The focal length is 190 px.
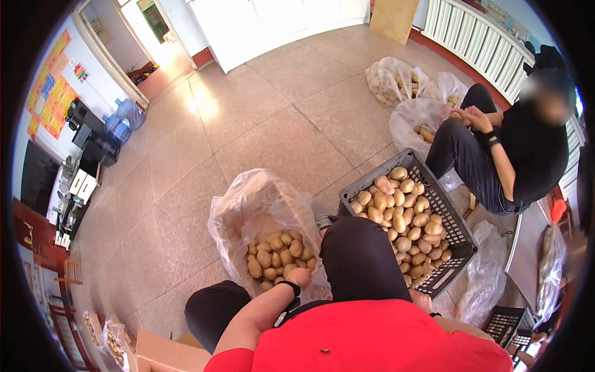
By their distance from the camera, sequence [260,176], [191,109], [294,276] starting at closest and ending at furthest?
[294,276] → [260,176] → [191,109]

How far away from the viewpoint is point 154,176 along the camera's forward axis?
43.56 inches

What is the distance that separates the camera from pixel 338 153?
961 millimetres

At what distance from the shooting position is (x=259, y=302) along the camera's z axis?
0.378m

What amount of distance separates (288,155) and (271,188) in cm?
32.1

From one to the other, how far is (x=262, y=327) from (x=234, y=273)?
0.344 metres

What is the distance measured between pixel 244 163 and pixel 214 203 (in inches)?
12.72

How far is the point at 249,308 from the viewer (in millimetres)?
355

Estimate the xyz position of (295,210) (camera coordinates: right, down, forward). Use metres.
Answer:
(-0.023, 0.075, 0.681)

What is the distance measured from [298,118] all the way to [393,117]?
0.543 m

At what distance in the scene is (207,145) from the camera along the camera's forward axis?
109.6 centimetres

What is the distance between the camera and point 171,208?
0.977 meters

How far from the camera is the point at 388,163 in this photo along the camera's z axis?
0.615 meters

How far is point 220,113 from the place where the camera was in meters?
1.203

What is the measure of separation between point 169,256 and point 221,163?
0.644 metres

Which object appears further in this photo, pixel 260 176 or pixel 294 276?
pixel 260 176

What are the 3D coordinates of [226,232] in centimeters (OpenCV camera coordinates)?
(-28.9, 16.2, 67.5)

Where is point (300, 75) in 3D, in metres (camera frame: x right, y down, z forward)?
(-0.013, -0.844, 1.232)

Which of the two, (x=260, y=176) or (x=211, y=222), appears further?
(x=260, y=176)

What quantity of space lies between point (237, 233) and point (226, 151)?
0.527 metres

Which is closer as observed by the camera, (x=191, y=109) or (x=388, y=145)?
(x=388, y=145)

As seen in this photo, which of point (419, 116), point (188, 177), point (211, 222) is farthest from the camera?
point (188, 177)

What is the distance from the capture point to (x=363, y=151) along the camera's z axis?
0.947 meters
